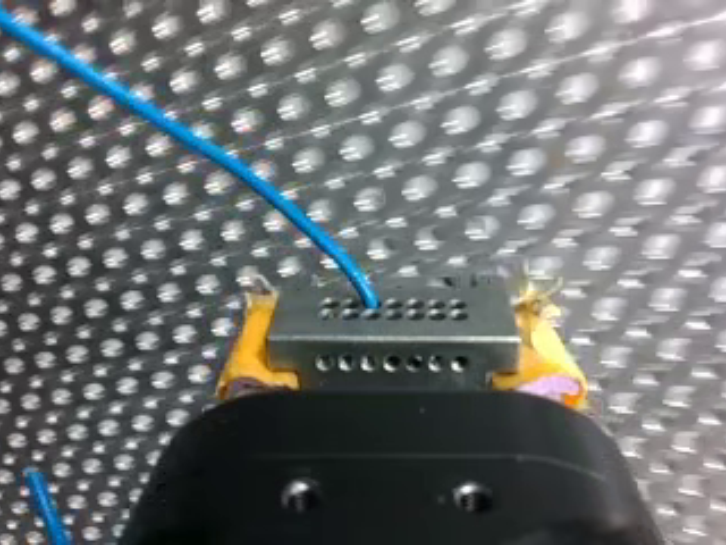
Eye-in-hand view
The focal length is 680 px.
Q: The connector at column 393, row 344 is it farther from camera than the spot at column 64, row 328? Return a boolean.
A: False
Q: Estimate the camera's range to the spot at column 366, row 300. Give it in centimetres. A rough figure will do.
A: 12
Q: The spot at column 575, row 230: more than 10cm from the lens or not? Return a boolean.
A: True
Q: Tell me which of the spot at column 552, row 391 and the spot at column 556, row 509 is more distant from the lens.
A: spot at column 552, row 391
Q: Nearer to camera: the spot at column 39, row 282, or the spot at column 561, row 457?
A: spot at column 561, row 457
